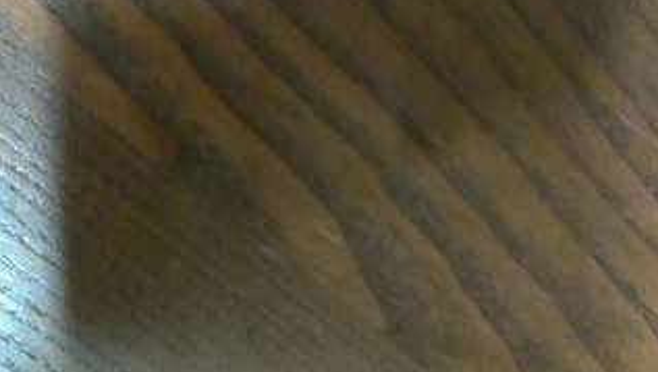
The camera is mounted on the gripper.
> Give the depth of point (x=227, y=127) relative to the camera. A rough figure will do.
It's roughly 13 cm from the lens.
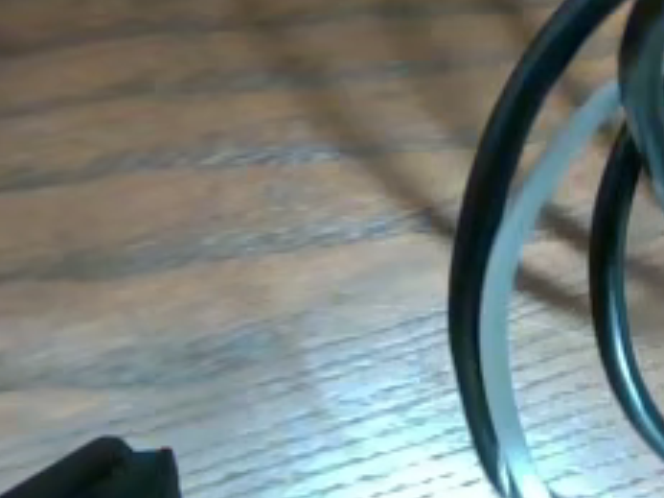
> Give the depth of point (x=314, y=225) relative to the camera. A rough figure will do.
It's roughly 17 cm from the lens.
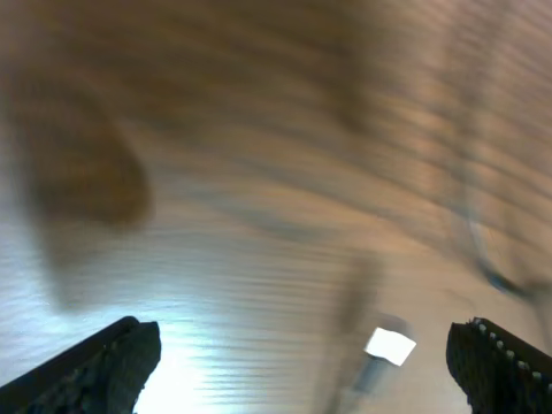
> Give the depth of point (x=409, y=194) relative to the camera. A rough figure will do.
It's roughly 16 cm from the lens.
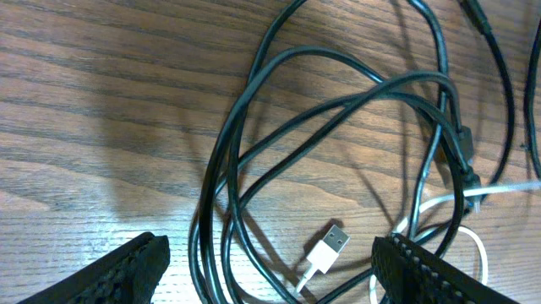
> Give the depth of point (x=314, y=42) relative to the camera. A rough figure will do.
It's roughly 15 cm from the lens.
